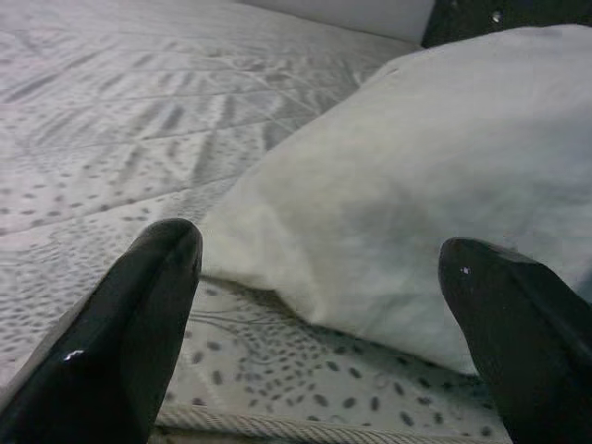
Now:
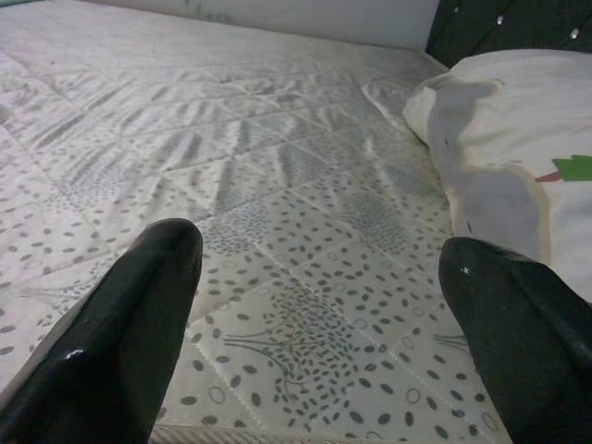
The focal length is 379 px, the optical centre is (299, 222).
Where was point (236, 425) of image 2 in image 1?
[194, 402]
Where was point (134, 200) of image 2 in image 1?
[105, 166]
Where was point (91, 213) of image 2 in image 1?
[56, 175]
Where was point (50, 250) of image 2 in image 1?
[7, 211]
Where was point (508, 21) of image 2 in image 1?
[504, 19]
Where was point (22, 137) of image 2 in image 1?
out of view
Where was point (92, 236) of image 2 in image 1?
[56, 199]
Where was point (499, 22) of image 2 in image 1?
[496, 20]
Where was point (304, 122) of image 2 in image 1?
[292, 102]
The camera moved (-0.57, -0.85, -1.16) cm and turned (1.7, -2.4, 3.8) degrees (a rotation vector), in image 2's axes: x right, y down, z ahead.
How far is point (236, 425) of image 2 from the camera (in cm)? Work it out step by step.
In image 1: (194, 402)
Lens distortion: small
Corrected for the turn = (194, 402) rotated by (-1.7, 2.4, -3.8) degrees = (222, 420)
Parallax in x = 222 - 236 = -14 px
Pixels from centre = 222 - 299 = -77 px
Depth = (focal length * move right - pixels from centre * move ahead) / parallax = (379 * (-0.57) - (-77) * (-1.16)) / (-14) = (-216.03 - 89.32) / (-14) = -305.35 / (-14) = 21.8 cm
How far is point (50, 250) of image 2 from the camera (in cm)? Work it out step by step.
In image 1: (7, 211)
Lens distortion: small
Corrected for the turn = (7, 211) rotated by (-1.7, 2.4, -3.8) degrees = (32, 241)
Parallax in x = 32 - 50 = -18 px
Pixels from centre = 32 - 299 = -267 px
Depth = (focal length * move right - pixels from centre * move ahead) / parallax = (379 * (-0.57) - (-267) * (-1.16)) / (-18) = (-216.03 - 309.72) / (-18) = -525.75 / (-18) = 29.2 cm
